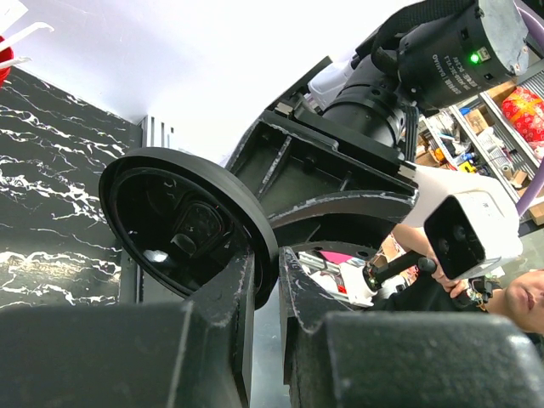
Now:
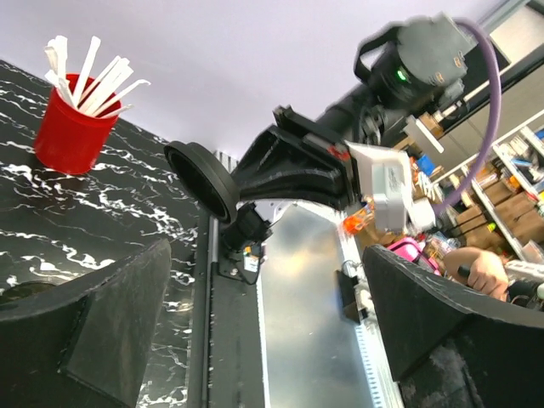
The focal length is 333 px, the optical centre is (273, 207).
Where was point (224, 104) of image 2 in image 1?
[156, 62]
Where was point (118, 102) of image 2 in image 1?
[9, 50]
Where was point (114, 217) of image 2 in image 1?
[14, 197]
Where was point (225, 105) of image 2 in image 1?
[157, 63]
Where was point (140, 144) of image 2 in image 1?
[48, 104]
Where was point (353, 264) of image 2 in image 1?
hidden
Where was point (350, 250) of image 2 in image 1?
hidden
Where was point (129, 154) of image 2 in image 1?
[33, 116]
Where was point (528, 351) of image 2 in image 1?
on the gripper
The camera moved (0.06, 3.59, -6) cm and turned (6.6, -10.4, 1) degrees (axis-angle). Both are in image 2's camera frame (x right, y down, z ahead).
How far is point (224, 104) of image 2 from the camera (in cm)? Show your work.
Same point in image 1: (156, 62)
Lens distortion: small
Without the rotation = (156, 62) rotated by (-6.6, 10.4, -1) degrees = (222, 112)
Disparity in y = 112 − 104 = 8 px, too small to triangulate
Estimated depth ≈ 87.7 cm
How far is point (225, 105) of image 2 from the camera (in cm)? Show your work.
Same point in image 1: (157, 63)
Lens distortion: small
Without the rotation = (157, 63) rotated by (-6.6, 10.4, -1) degrees = (223, 113)
Disparity in y = 113 − 105 = 8 px, too small to triangulate
Estimated depth ≈ 87.9 cm
